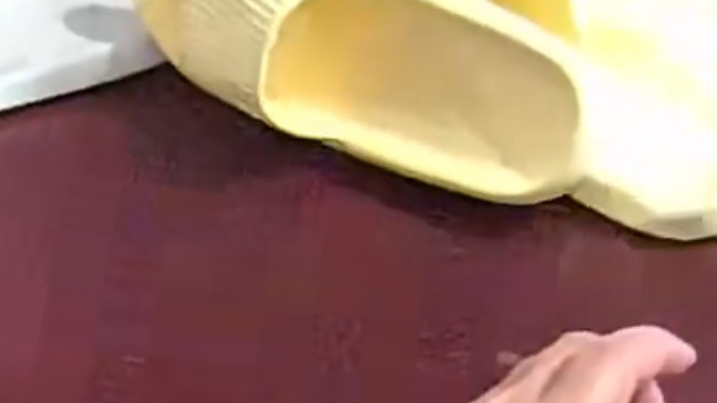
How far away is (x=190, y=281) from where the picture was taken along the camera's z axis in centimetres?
58.3

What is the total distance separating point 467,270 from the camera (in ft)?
1.862

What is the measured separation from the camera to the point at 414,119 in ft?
1.722

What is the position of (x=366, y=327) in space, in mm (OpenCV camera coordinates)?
(4, 69, 583)

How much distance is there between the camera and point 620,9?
55.2cm

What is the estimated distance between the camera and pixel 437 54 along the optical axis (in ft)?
1.668

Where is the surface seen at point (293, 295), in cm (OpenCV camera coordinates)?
(-3.6, 5.2, 58.6)

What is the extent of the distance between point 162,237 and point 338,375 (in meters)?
0.124

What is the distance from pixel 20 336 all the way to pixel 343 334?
17.5 centimetres

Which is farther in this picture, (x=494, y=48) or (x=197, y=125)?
(x=197, y=125)

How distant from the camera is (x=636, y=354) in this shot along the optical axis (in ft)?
1.129

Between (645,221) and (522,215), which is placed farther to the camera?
(522,215)

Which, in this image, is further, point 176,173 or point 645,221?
point 176,173

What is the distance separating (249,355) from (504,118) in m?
0.199

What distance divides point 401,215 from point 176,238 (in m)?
0.125

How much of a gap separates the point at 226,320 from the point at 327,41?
0.168m

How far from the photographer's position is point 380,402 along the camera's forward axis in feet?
1.912

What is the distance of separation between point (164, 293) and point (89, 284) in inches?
1.62

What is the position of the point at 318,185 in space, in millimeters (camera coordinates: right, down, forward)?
(-22, -9, 576)

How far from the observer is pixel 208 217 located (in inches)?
22.82

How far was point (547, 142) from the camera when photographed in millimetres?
488
